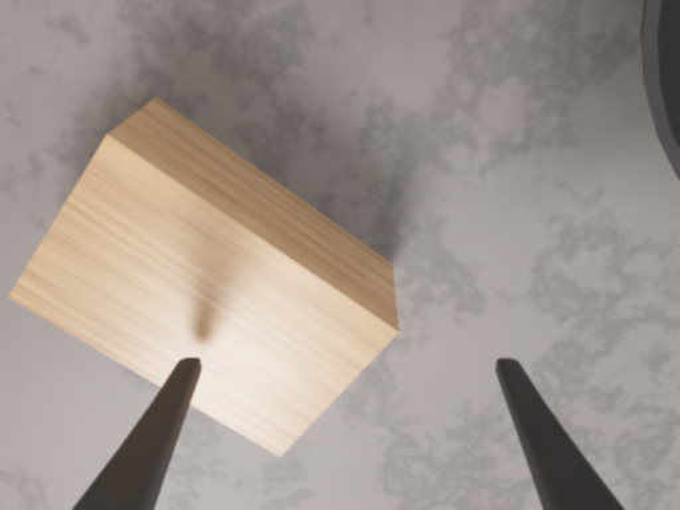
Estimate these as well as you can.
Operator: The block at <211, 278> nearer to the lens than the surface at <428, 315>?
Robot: yes
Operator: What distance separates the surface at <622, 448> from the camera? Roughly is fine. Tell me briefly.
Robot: Somewhere near 0.22 metres.
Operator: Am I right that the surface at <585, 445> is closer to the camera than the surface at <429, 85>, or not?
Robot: no
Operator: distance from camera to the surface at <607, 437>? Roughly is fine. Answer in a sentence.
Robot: Its depth is about 0.22 metres.
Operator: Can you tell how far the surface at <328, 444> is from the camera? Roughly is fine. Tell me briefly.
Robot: 0.23 metres, roughly.
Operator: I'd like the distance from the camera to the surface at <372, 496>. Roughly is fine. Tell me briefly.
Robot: Looks like 0.24 metres.
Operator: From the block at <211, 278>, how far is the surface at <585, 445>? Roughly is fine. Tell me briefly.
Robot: About 0.15 metres.
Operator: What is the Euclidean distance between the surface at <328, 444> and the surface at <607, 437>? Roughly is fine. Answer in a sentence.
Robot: I'd say 0.09 metres.
